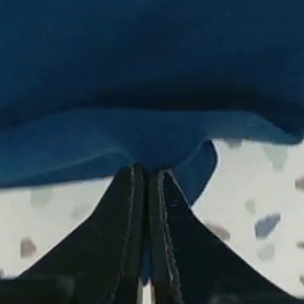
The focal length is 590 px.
Q1. the depth at the spot at 178,0 in mm? Roughly is fine.
A1. Approximately 263 mm.

Q2. Give me the direct distance from the spot at 207,209 to the spot at 46,81. (Unit: mm) Roughly is fine.
A2. Around 101 mm, point to point.

Q3. How far does the spot at 112,113 lie from the point of view of this shot in mm? Roughly is fine.
A3. It's about 273 mm away.

Q4. What's the camera depth reading for the spot at 224,228 in mm? Roughly is fine.
A4. Depth: 302 mm.

Q5. the depth at the spot at 167,38 in mm? Roughly is fine.
A5. It's 269 mm away.

Q6. Is it more than 200 mm from the camera to the spot at 46,81?
A6. yep

Q7. Estimate the camera's range to the spot at 94,109. (Unit: mm) Roughly is fine.
A7. Around 278 mm.

Q8. What is the direct line distance between the spot at 94,109 and the spot at 112,113 in mm? Roughly is fine.
A8. Best guess: 11 mm.

